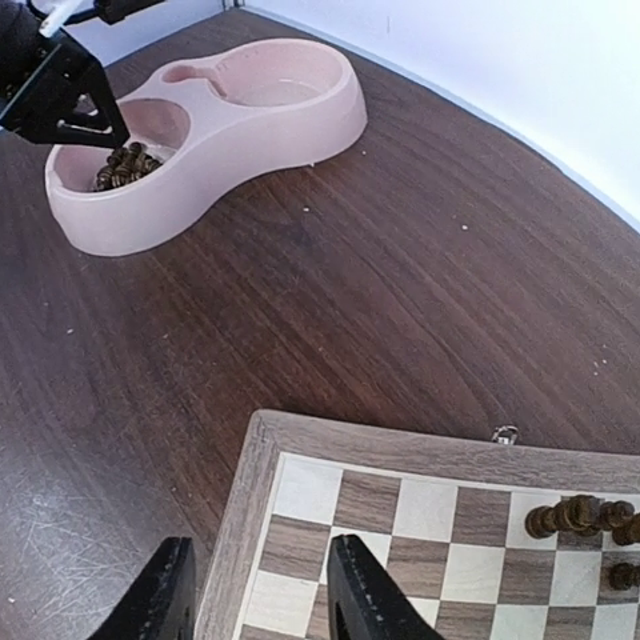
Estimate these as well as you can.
Please estimate the fingertips' distance from the pink double bowl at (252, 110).
Answer:
Approximately 32.6cm.
Could you tell me how far to the left or right the chessboard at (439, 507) is from the fingers?
Answer:
Right: 9.1cm.
how much further does the gripper need to advance to be level with the chessboard
Answer:
Approximately 8.3cm.
